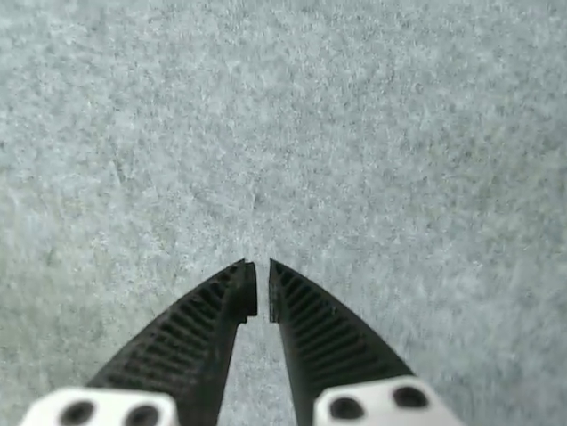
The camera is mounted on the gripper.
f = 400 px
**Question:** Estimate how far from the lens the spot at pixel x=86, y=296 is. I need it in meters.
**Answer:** 0.246 meters from the camera.

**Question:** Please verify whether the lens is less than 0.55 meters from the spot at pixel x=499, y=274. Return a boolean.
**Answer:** true

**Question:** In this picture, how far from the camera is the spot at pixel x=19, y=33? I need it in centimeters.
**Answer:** Roughly 22.3 centimeters.

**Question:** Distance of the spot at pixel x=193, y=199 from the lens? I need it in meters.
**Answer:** 0.231 meters or so.

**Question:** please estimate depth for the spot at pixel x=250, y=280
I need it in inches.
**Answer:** Approximately 5.0 inches.

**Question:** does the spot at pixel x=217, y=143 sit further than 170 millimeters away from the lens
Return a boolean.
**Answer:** true

